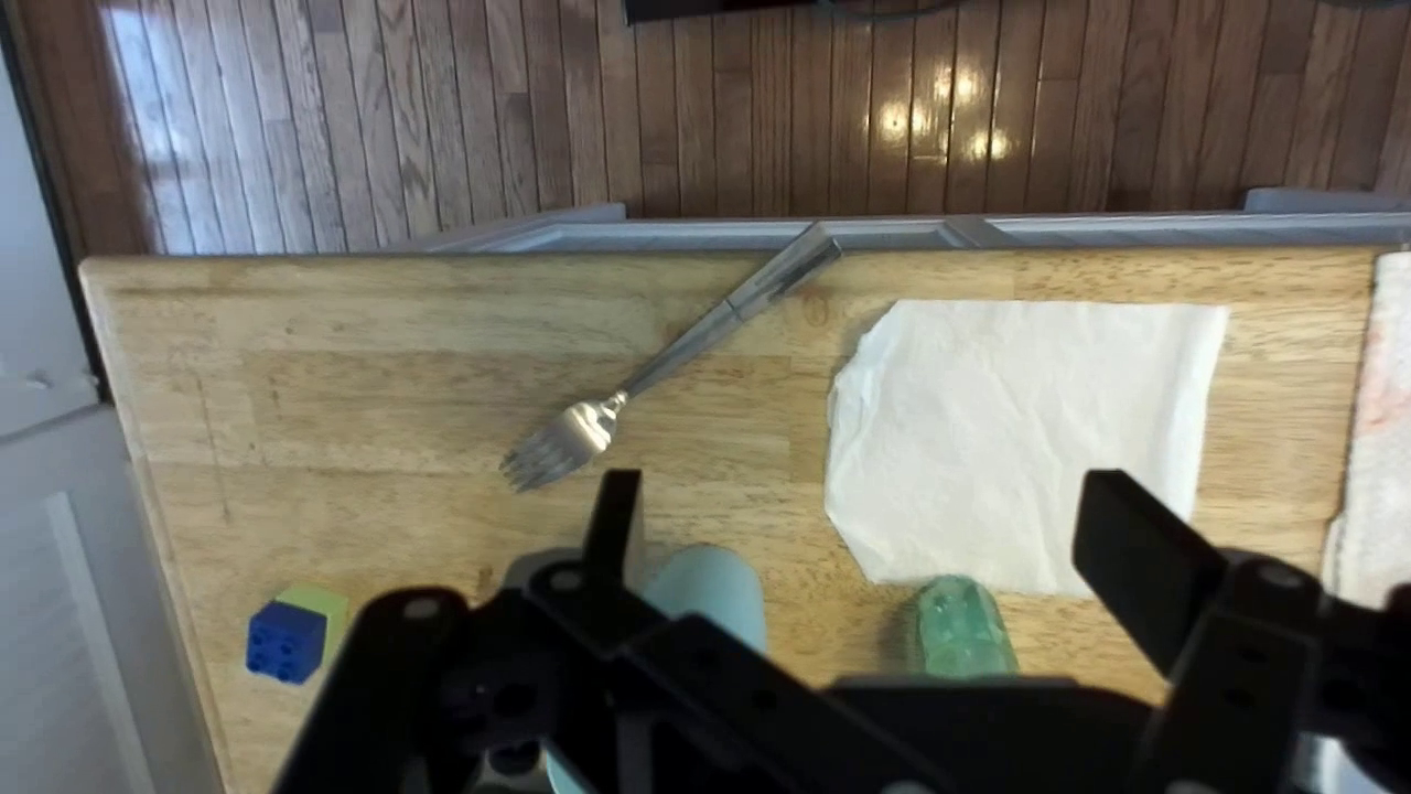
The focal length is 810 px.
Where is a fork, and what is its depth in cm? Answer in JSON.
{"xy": [570, 442], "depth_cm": 40.1}
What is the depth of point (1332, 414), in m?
0.355
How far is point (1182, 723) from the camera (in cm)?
7.9
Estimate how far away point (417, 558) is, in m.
0.453
